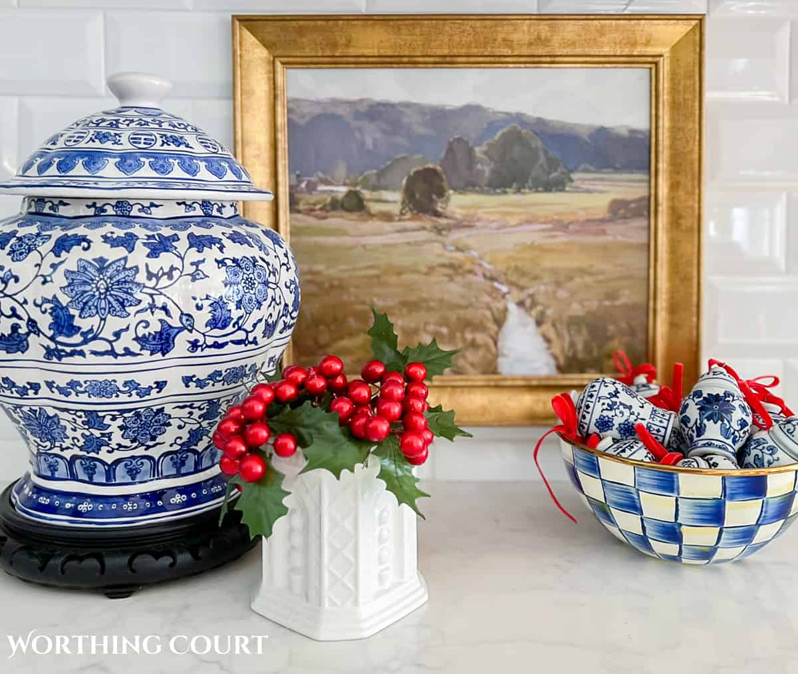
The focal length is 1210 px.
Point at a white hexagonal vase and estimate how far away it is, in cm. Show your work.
Pixel: (340, 555)
Edges: (338, 639), (344, 471)
Size in the image = sqrt((344 - 338)^2 + (639 - 471)^2) = 168 px
Real size: about 11.2 cm
Depth = focal length * real size / size in the image = 1210 * 11.2 / 168 = 80.7 cm
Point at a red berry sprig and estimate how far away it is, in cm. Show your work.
Pixel: (348, 402)
Edges: (214, 434), (427, 394)
Size in the image = sqrt((427 - 214)^2 + (434 - 394)^2) = 217 px
Real size: about 14.1 cm
Depth = focal length * real size / size in the image = 1210 * 14.1 / 217 = 78.6 cm
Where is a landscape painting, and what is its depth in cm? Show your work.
Pixel: (475, 214)
Edges: (290, 188), (647, 236)
Size in the image = sqrt((647 - 290)^2 + (236 - 188)^2) = 360 px
Real size: about 31.3 cm
Depth = focal length * real size / size in the image = 1210 * 31.3 / 360 = 105.2 cm
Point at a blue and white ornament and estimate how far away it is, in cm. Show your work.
Pixel: (622, 414)
Edges: (578, 400), (679, 436)
Size in the image = sqrt((679 - 578)^2 + (436 - 400)^2) = 107 px
Real size: about 8.2 cm
Depth = focal length * real size / size in the image = 1210 * 8.2 / 107 = 92.7 cm
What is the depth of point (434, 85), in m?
1.038
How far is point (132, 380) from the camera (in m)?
0.805
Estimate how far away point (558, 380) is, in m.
1.060
